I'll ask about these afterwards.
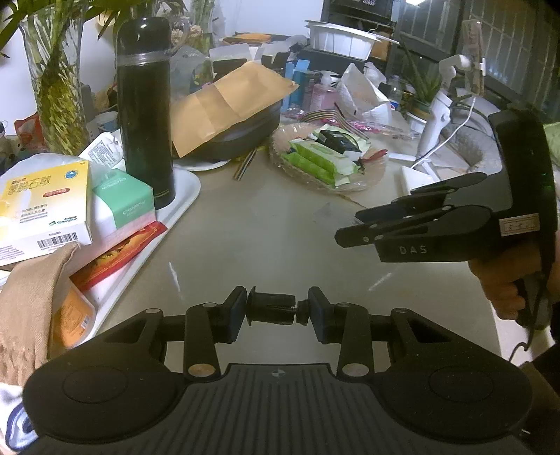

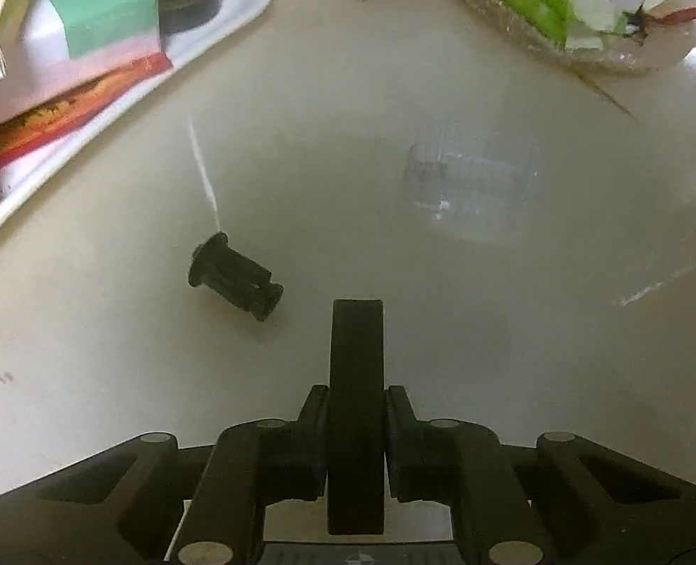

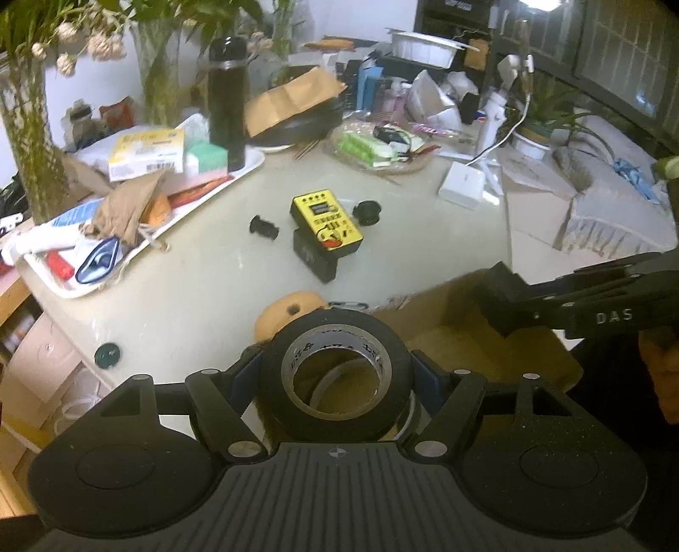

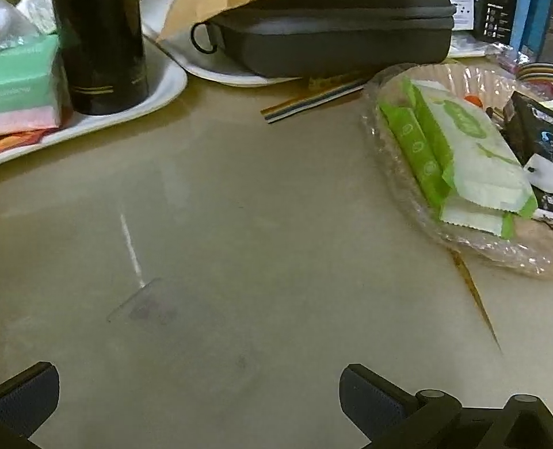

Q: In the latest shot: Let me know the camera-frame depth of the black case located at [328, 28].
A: 28.8 centimeters
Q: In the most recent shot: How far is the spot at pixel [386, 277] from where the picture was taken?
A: 21.4 centimeters
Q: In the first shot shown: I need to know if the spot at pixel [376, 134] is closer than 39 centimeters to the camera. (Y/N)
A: N
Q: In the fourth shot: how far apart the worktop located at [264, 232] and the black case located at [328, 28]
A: 16.3 centimeters
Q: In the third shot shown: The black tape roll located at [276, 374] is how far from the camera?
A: 13.2 centimeters
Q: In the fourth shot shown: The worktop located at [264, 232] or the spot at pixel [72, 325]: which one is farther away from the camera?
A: The worktop located at [264, 232]
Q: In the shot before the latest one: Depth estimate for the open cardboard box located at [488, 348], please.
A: 28.4 centimeters
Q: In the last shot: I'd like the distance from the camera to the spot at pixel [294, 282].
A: 20.7 centimeters
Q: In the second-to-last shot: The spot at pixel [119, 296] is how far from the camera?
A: 29.8 centimeters
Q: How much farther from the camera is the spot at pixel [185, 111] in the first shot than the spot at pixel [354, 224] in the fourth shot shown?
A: 9.7 centimeters
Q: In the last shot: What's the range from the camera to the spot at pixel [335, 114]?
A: 32.4 centimeters
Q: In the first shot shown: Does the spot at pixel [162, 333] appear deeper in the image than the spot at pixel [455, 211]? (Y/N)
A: N
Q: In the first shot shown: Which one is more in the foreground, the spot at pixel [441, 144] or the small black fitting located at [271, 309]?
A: The small black fitting located at [271, 309]
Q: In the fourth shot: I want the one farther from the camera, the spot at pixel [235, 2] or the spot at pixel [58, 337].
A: The spot at pixel [235, 2]
